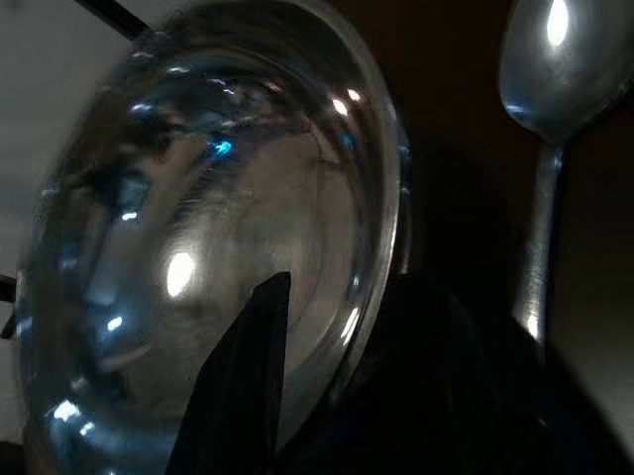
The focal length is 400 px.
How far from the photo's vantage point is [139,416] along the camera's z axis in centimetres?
16.3

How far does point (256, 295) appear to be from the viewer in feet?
0.300

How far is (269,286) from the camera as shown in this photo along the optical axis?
3.79 inches
